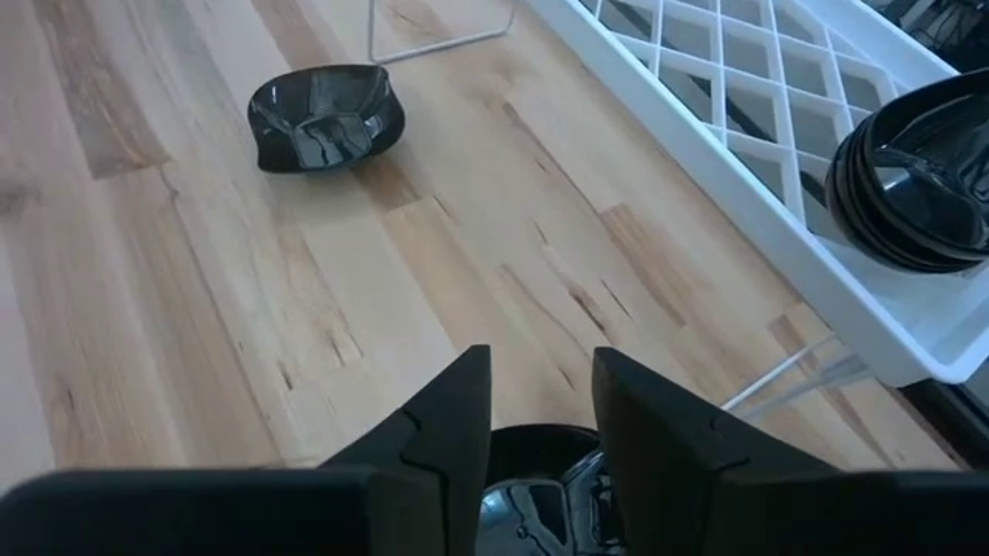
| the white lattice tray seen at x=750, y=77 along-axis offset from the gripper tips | 4.1 in |
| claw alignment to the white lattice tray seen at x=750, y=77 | right 3.3 in, up 2.4 in |
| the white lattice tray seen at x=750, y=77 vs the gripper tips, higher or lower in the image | higher |
